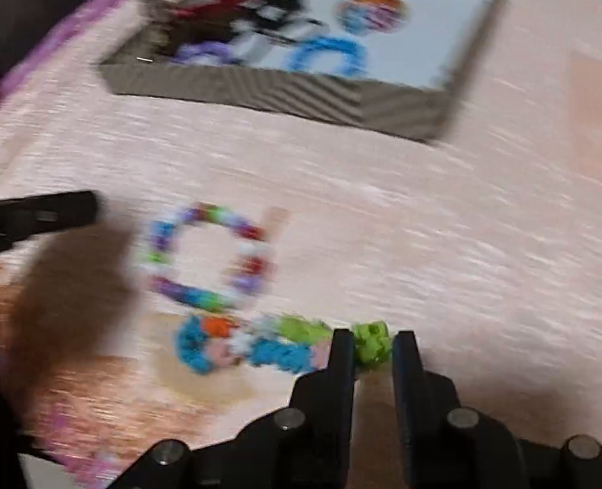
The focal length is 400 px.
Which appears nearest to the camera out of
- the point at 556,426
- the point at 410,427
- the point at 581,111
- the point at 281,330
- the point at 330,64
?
the point at 410,427

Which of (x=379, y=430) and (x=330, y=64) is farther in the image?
(x=330, y=64)

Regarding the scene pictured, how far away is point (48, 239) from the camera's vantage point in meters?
0.25

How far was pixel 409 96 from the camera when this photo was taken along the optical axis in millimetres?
180

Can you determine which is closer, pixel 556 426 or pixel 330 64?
pixel 556 426

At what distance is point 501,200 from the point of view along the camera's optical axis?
0.17 metres

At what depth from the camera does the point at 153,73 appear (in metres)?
0.28

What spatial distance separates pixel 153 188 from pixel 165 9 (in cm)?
23.1

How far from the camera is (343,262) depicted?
0.577ft

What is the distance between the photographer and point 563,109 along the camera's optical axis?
0.19 meters

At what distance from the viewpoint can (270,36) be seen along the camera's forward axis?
12.50 inches

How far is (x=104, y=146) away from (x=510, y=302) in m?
0.31

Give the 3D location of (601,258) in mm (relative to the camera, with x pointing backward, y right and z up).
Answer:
(-140, 133, -7)

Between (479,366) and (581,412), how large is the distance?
47mm

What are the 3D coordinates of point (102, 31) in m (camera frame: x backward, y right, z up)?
(-0.513, -0.335, 0.334)

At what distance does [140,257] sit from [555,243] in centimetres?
21.5

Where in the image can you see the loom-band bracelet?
(268, 343)

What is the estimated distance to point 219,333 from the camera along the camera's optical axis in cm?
17.2
